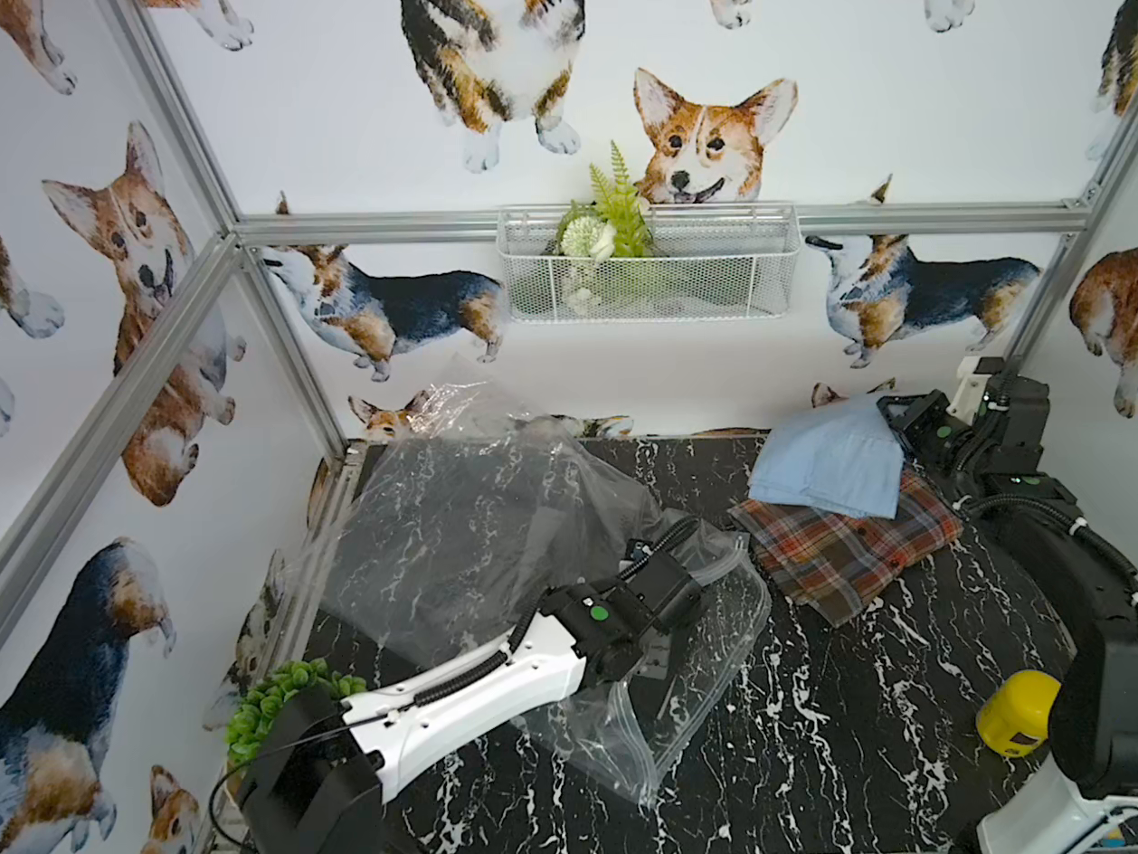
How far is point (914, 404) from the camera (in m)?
0.797
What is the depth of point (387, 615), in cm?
101.4
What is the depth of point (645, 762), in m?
0.798
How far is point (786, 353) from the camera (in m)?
1.145
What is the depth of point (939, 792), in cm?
84.3
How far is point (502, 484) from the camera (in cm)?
118.2
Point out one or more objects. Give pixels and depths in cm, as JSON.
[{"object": "artificial fern with white flower", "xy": [601, 239], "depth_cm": 82.9}, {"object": "green potted plant", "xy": [312, 677], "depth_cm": 75.9}]
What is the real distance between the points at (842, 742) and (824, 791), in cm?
7.2
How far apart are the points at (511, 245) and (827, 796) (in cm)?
84.3
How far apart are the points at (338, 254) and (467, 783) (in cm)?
75.9
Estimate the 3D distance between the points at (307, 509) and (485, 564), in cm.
36.0
